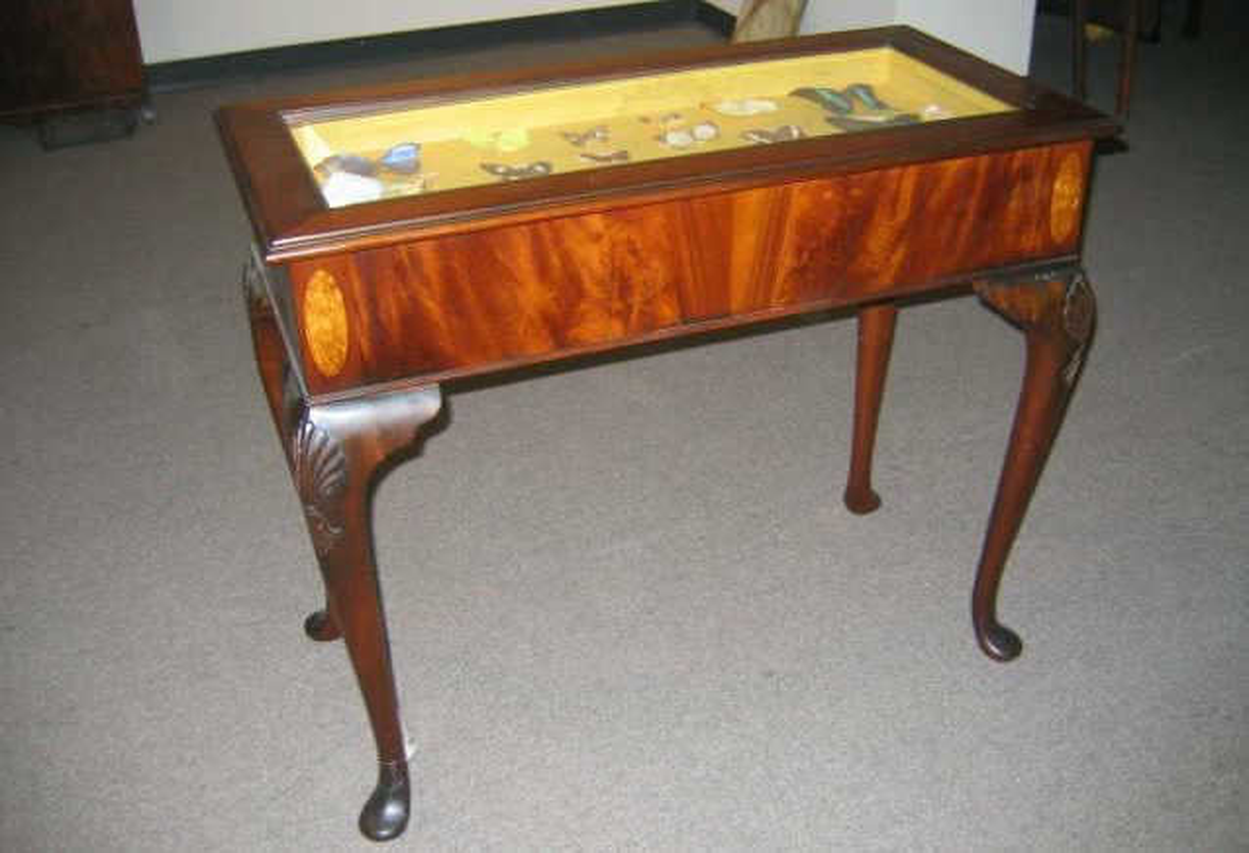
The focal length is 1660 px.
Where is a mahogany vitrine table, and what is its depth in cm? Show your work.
Location: (642, 255)
Edges: (257, 334), (1112, 130)
Size in pixels = sqrt((1112 - 257)^2 + (334 - 130)^2) = 879 px
Actual size ≈ 90.4 cm
Distance from the camera = focal length * actual size / size in pixels = 1660 * 90.4 / 879 = 170.7 cm
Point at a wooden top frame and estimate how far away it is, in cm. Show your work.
Location: (618, 185)
Edges: (242, 185), (1112, 122)
Size in pixels = sqrt((1112 - 242)^2 + (185 - 122)^2) = 872 px
Actual size ≈ 87.6 cm
Distance from the camera = focal length * actual size / size in pixels = 1660 * 87.6 / 872 = 166.8 cm
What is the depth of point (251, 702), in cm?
208.1
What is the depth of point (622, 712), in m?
2.053
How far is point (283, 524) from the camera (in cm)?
242.3
